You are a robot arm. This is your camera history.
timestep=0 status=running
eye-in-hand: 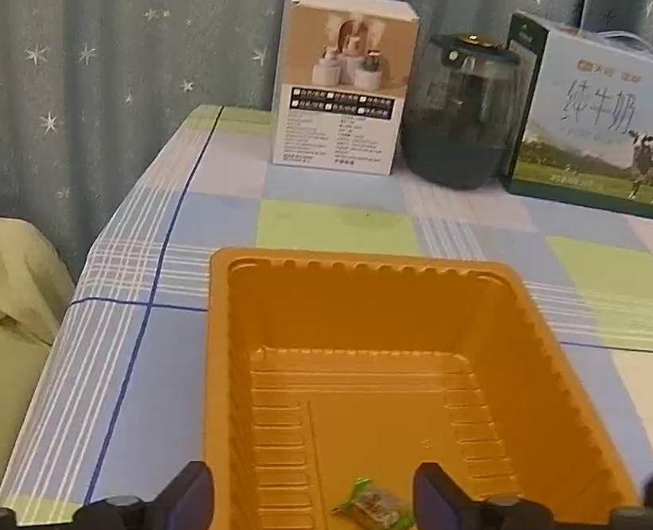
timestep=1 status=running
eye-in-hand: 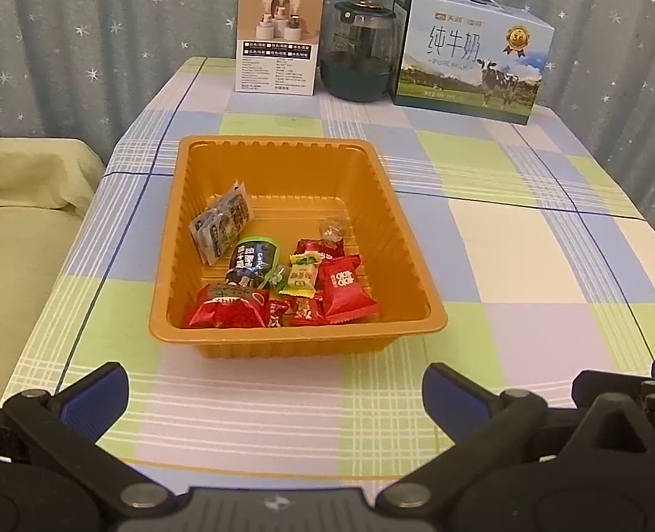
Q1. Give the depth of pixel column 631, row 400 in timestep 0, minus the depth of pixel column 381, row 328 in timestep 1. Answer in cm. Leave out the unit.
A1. 9.6

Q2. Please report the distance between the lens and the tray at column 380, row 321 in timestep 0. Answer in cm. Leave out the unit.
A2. 41.2

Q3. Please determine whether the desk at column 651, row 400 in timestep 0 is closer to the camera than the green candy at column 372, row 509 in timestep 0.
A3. nope

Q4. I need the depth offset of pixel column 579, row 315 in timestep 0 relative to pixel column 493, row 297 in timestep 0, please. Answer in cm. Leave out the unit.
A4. 8.2

